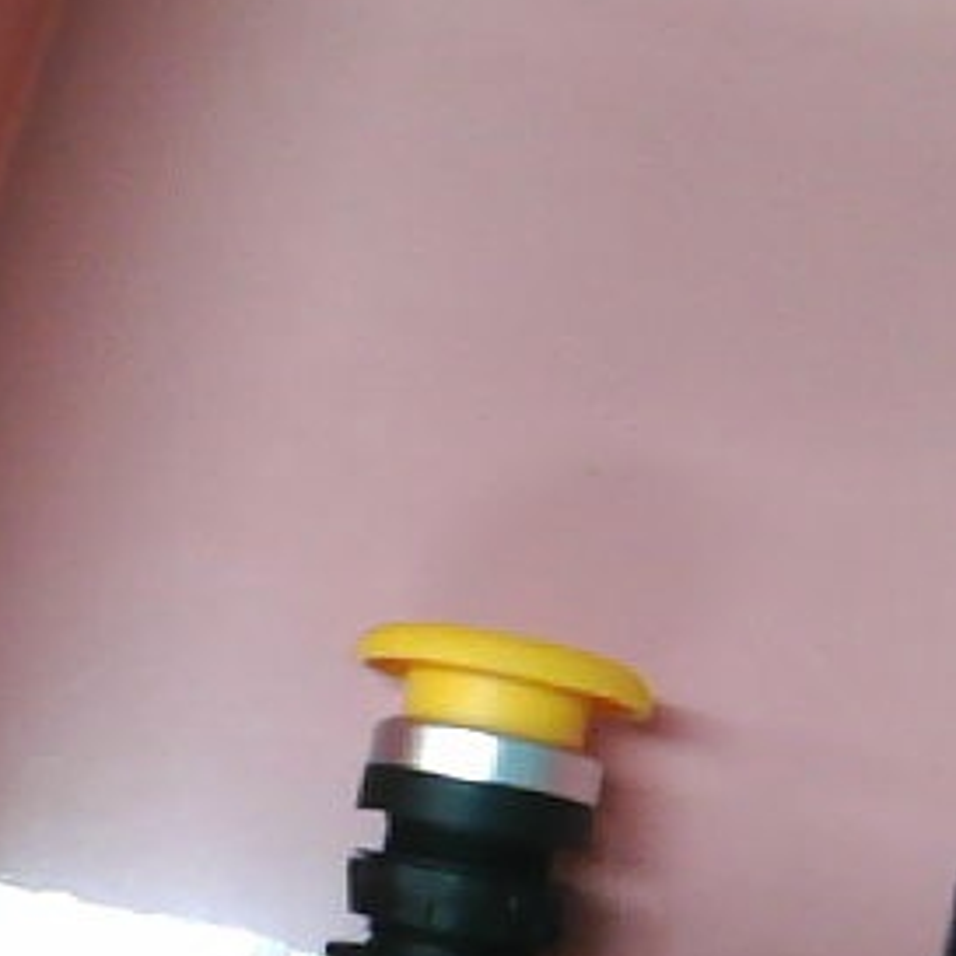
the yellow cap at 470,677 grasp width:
0.012 m
